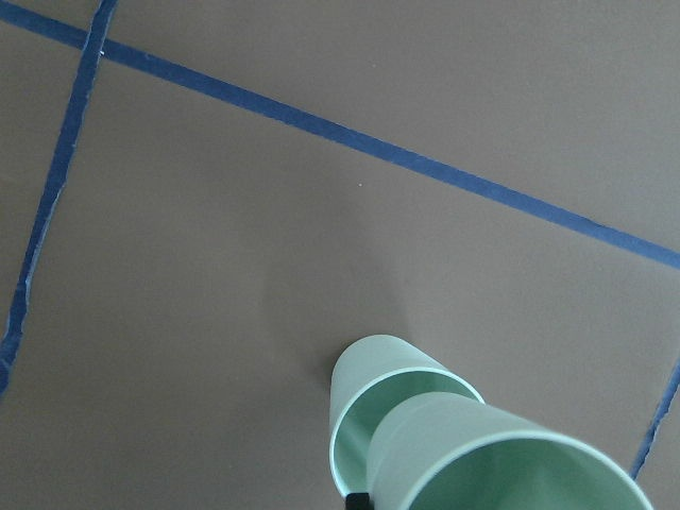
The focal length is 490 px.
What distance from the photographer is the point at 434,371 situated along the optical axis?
0.246m

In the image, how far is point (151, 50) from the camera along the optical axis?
256 mm

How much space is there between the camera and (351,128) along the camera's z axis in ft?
0.898

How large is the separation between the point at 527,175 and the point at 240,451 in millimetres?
234

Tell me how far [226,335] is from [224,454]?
7.2cm

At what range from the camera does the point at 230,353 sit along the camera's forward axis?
0.928ft

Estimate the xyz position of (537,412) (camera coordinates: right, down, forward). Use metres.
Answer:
(0.125, 0.098, 0.313)

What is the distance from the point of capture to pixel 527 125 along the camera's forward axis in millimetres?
286

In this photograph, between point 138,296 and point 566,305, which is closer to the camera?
point 138,296

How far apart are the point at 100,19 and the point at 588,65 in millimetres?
268

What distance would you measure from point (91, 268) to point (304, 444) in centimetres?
15.8

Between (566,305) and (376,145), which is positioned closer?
(376,145)

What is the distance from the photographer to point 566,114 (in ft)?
0.945

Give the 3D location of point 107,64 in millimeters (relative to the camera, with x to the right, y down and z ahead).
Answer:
(-120, -100, 254)

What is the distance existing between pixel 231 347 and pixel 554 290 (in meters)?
0.197

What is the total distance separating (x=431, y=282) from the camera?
0.958 ft

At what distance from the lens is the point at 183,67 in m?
0.258

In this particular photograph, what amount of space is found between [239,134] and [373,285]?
113 millimetres

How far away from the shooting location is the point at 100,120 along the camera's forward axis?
0.257m

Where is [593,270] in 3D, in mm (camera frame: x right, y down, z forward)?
(156, 8, 304)

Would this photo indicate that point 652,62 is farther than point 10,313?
Yes
